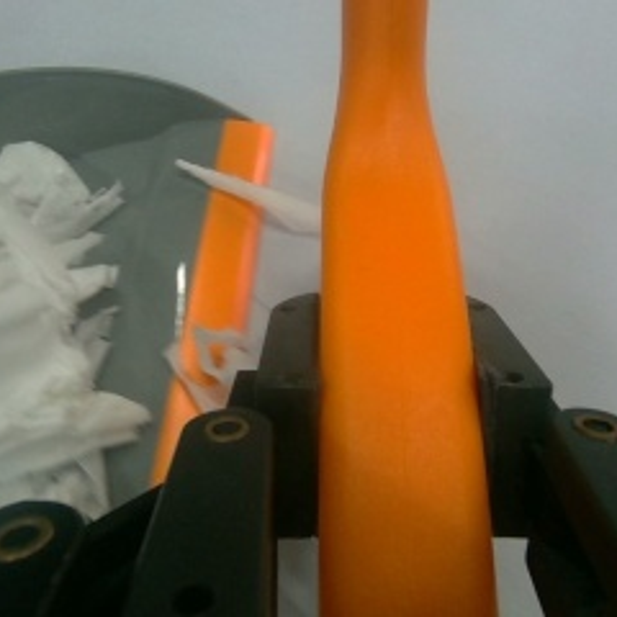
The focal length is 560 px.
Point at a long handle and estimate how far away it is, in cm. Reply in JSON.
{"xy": [402, 507], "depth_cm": 7.3}
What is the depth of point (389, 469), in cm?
7.5
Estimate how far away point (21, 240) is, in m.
0.178
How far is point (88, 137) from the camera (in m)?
0.200
